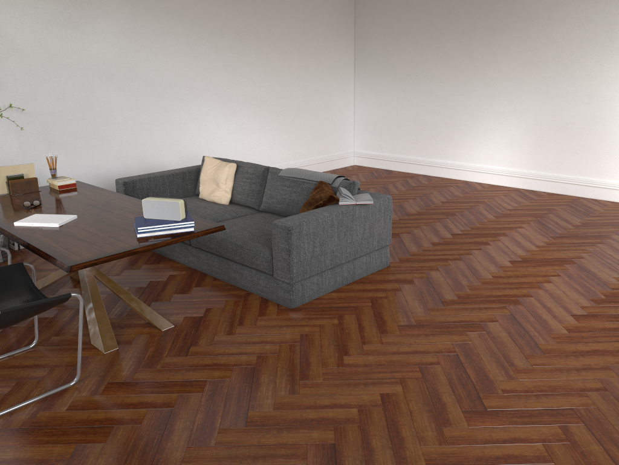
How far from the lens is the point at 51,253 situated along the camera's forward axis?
2.99m

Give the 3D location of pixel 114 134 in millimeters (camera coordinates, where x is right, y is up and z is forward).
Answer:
(-2324, 1303, 6389)

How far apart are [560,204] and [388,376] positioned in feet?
15.3

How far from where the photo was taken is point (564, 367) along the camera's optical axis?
3.16 m

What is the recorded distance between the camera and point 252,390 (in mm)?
3002

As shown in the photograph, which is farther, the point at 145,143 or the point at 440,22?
the point at 440,22

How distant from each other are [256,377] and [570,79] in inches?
234

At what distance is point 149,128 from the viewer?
669 centimetres

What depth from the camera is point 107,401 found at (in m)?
2.93

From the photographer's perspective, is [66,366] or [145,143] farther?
[145,143]

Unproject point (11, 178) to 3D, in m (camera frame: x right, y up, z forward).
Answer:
(-2.45, 0.54, 4.41)

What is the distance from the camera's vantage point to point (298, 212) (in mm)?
4663

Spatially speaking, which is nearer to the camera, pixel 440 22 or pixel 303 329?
pixel 303 329

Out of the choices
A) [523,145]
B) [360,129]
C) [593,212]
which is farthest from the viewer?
[360,129]

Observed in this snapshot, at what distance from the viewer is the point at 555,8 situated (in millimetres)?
6757

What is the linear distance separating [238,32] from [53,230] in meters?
4.87

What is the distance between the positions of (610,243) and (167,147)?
17.1ft

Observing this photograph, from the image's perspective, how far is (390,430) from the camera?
104 inches

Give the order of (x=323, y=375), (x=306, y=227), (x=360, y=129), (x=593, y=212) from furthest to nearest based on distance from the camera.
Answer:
1. (x=360, y=129)
2. (x=593, y=212)
3. (x=306, y=227)
4. (x=323, y=375)

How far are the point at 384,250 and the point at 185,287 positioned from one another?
174 centimetres

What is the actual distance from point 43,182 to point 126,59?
1728 mm

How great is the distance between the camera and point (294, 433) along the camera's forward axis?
2638 mm

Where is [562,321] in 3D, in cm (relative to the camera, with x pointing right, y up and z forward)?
(175, -54, 371)
